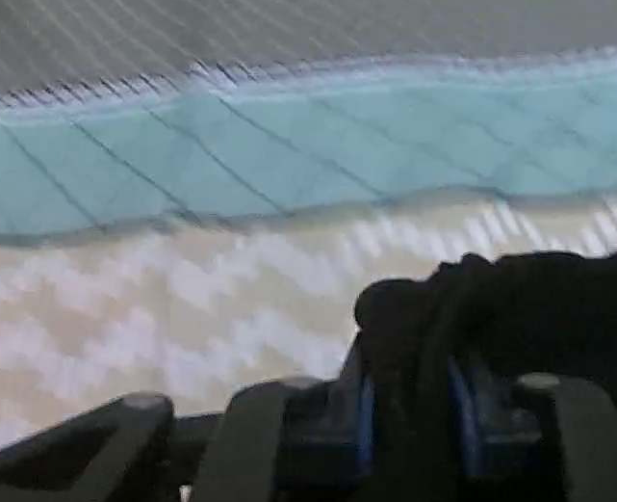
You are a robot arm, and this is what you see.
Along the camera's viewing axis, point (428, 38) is 326 mm out.
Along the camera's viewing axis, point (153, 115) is 309 mm out.
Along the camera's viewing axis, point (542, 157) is 264 mm out.
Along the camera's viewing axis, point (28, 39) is 355 mm out.
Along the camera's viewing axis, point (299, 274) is 236 mm out.
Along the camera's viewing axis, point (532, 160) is 263 mm out.
